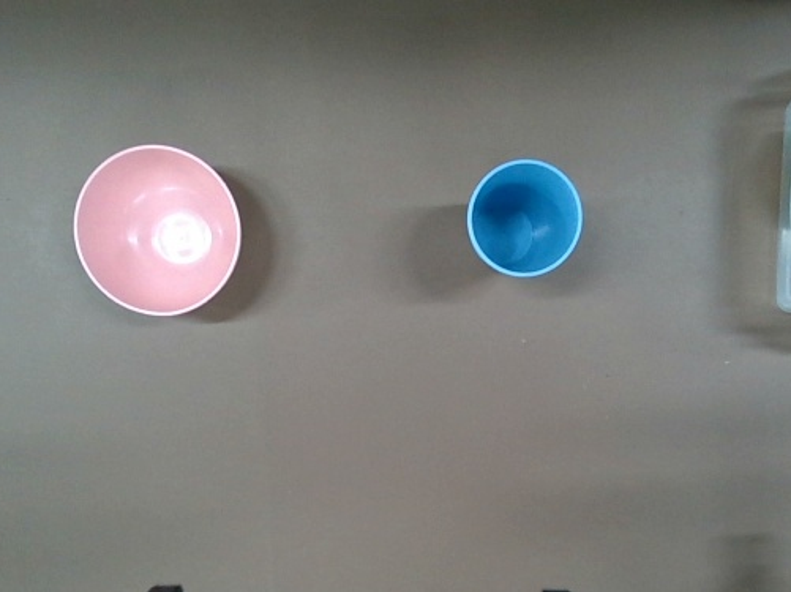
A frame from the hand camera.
the pink bowl at pixel 157,217 width estimate - 13.1 cm
the pink bowl at pixel 157,217 z-depth - 52.7 cm
